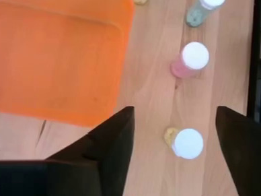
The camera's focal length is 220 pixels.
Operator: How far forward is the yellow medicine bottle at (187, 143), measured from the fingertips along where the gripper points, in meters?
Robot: About 0.066 m
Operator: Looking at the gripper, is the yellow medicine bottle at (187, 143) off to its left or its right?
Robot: Right
